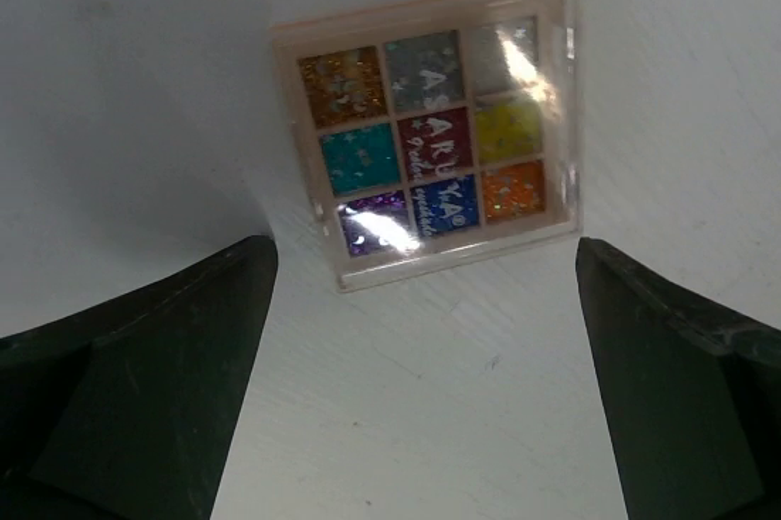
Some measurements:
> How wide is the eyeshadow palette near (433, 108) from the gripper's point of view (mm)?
73
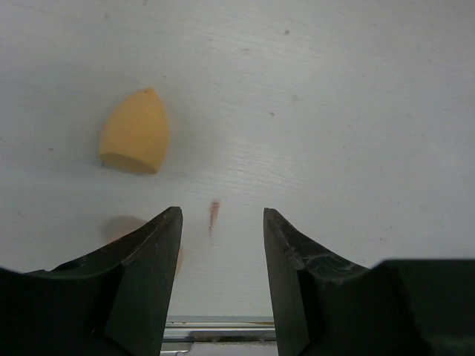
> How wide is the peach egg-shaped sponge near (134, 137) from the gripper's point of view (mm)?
37
